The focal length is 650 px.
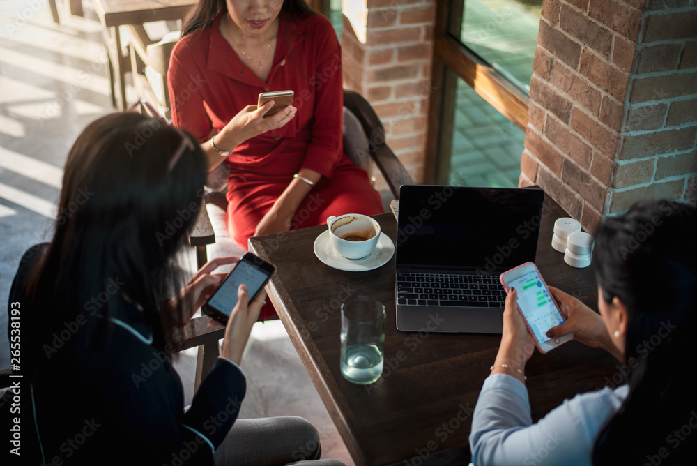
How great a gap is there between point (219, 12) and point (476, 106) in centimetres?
115

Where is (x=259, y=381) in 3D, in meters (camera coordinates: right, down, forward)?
(-0.31, 0.52, 2.31)

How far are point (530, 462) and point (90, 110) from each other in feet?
11.9

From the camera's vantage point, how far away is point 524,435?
42.3 inches

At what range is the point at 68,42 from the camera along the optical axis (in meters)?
4.66

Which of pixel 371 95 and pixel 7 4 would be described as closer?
pixel 371 95

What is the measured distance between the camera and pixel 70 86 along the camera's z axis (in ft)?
13.6

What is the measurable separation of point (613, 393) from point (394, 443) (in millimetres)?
389

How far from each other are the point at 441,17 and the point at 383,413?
2017 millimetres

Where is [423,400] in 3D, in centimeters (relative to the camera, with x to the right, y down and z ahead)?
(15, 32, 127)

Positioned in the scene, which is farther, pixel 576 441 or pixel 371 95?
pixel 371 95

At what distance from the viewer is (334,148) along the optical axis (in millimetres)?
2281

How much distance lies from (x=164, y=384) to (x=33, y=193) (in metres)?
2.46

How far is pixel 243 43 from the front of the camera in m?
2.20

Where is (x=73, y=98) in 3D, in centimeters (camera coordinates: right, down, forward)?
(-171, -84, 405)

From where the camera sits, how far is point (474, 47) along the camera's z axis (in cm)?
266

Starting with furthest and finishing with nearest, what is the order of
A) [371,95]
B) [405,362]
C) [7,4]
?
[7,4] → [371,95] → [405,362]

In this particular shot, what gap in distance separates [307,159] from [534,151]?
2.52ft

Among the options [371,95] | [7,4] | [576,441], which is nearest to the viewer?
[576,441]

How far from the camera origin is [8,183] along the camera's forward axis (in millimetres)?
3252

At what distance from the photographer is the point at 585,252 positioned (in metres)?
1.60

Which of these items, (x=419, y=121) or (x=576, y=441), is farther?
(x=419, y=121)

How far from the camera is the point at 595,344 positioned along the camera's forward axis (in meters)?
1.38
